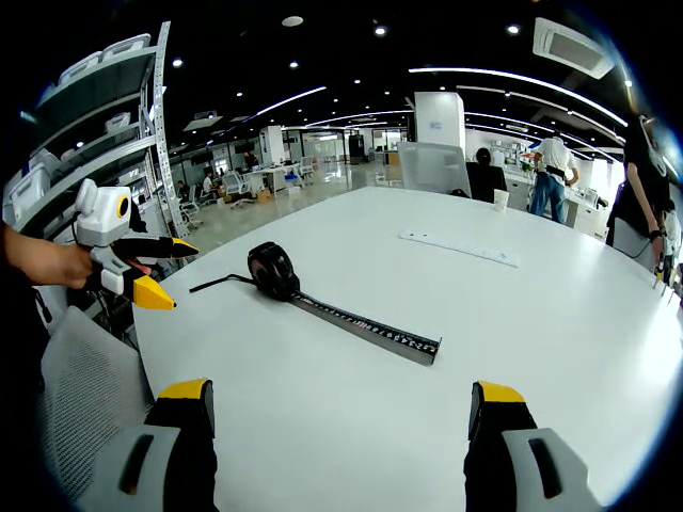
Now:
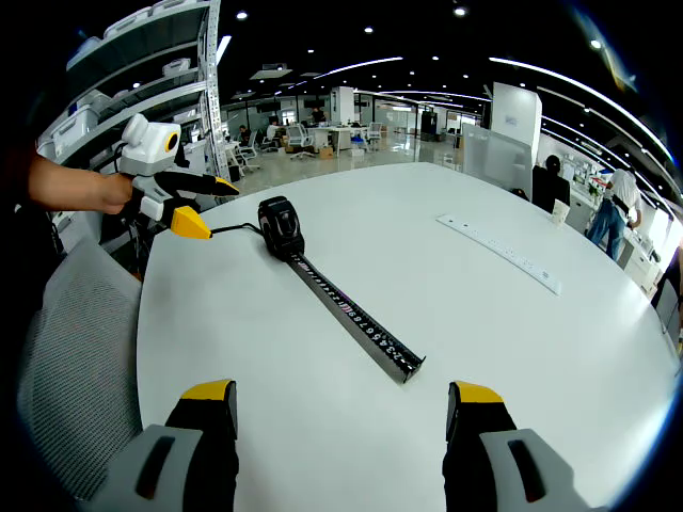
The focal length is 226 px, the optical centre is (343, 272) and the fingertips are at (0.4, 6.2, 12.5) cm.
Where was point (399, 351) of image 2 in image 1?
[418, 342]
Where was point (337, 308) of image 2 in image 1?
[354, 327]
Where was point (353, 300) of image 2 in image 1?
[363, 316]
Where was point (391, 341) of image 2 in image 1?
[409, 337]
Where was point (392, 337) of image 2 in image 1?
[409, 334]
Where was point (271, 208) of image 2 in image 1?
[265, 254]
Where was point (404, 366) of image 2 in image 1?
[428, 351]
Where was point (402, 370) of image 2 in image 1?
[429, 354]
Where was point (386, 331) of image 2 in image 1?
[402, 331]
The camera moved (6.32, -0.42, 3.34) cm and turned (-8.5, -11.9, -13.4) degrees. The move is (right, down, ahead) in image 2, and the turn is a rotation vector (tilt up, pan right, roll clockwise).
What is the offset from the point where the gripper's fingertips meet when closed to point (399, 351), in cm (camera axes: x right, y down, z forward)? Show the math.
Same point in image 1: (418, 342)
Lens distortion: small
Without the rotation = (418, 342) rotated by (8.5, 11.9, 13.4) degrees = (454, 333)
Parallax in x = 454 - 399 = 55 px
Pixels from centre = 454 - 343 = 111 px
Depth = (focal length * move right - pixels from centre * move ahead) / parallax = (226 * 6.32 - 111 * 3.34) / 55 = (1428.32 - 370.74) / 55 = 1057.58 / 55 = 19.2 cm
Right of the camera ~ 5.1 cm
Down from the camera ~ 7.2 cm
Offset = (right, down, depth) - fingertips = (5.1, 7.2, 19.2) - (0.4, 6.2, 12.5) = (4.7, 1.0, 6.7) cm
Between the fingers? no
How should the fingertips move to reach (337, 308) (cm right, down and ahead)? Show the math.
Same point in image 1: (354, 327)
Lens distortion: small
Without the rotation = (354, 327) rotated by (8.5, 11.9, 13.4) degrees = (392, 300)
Parallax in x = 392 - 337 = 55 px
Pixels from centre = 392 - 343 = 49 px
Depth = (focal length * move right - pixels from centre * move ahead) / parallax = (226 * 6.32 - 49 * 3.34) / 55 = (1428.32 - 163.66) / 55 = 1264.66 / 55 = 23.0 cm
Right of the camera = (x - centre x) * depth / focal length = (337 - 343) * 23.0 / 226 = -0.6 cm
Down from the camera = (y - centre y) * depth / focal length = (308 - 272) * 23.0 / 226 = 3.7 cm
Offset = (right, down, depth) - fingertips = (-0.6, 3.7, 23.0) - (0.4, 6.2, 12.5) = (-1.0, -2.5, 10.5) cm
Between the fingers? no
